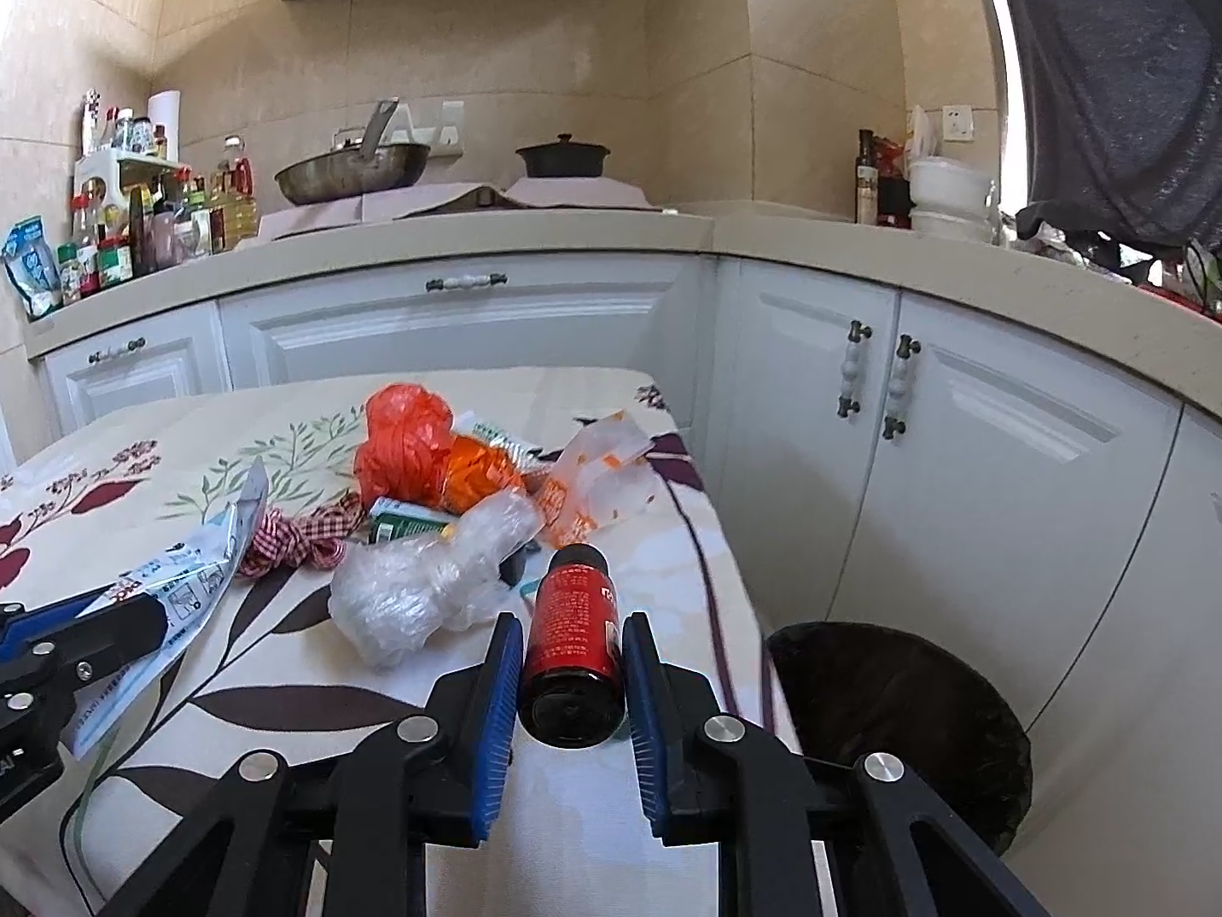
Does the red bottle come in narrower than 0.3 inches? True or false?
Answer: False
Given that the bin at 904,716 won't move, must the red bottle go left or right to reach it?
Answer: Right
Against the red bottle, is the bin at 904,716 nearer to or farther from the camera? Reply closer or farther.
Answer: Farther
